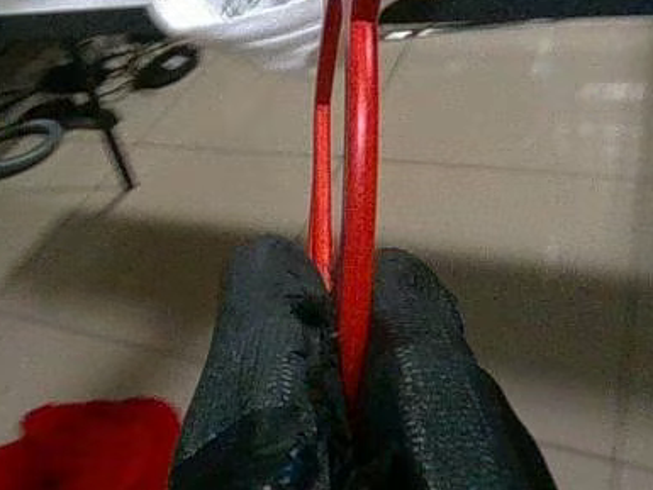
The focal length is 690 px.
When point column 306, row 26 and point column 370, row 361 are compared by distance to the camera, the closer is point column 370, row 361.
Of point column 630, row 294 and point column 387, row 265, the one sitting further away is point column 630, row 294.
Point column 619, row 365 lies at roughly 94.8 cm from the camera.
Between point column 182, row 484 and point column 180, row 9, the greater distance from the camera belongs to point column 180, row 9.
